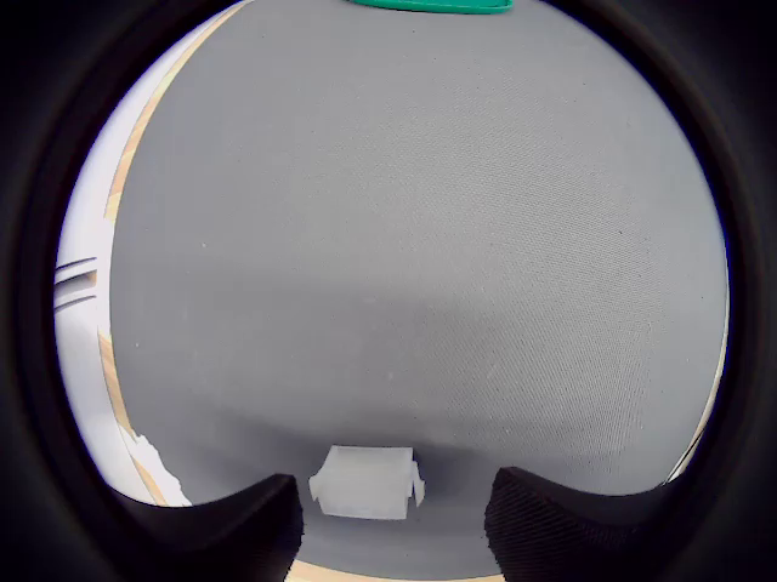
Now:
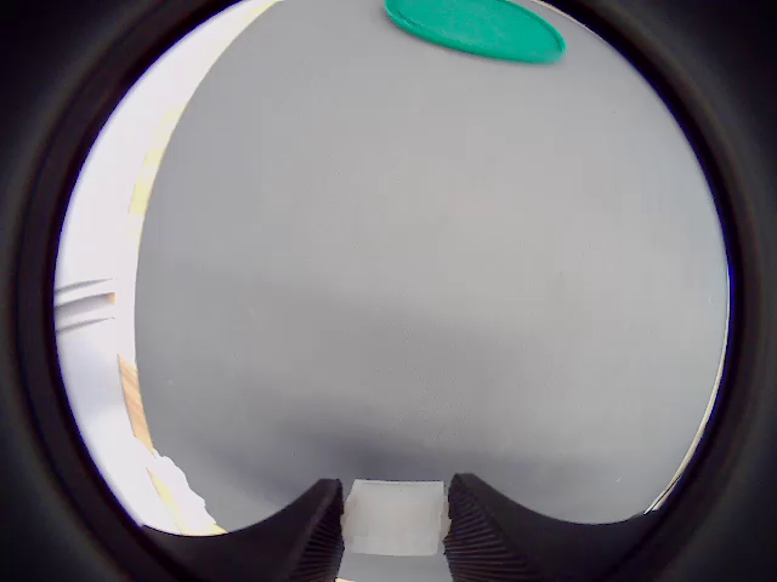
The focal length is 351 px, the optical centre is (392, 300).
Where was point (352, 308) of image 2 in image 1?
[296, 223]
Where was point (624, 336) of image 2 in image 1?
[614, 244]
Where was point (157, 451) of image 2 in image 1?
[134, 432]
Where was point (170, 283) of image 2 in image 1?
[138, 242]
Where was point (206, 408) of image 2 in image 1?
[168, 366]
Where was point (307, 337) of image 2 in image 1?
[253, 263]
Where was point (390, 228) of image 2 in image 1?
[332, 140]
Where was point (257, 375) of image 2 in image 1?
[209, 315]
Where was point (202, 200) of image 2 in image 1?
[167, 159]
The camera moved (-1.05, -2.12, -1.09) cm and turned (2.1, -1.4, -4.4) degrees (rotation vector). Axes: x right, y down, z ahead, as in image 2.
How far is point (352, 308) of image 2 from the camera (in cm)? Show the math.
In image 1: (296, 223)
Lens distortion: small
Corrected for the turn = (296, 223) rotated by (-2.1, 1.4, 4.4) degrees = (311, 230)
Disparity in y = 230 - 308 = -78 px
Pixels from centre = 230 - 300 = -70 px
Depth = (focal length * move down - pixels from centre * move ahead) / disparity = (351 * (-2.12) - (-70) * (-1.09)) / (-78) = (-744.12 - 76.3) / (-78) = -820.42 / (-78) = 10.5 cm
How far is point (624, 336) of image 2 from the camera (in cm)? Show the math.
In image 1: (614, 244)
Lens distortion: too large to triangulate
Depth: about 8.8 cm
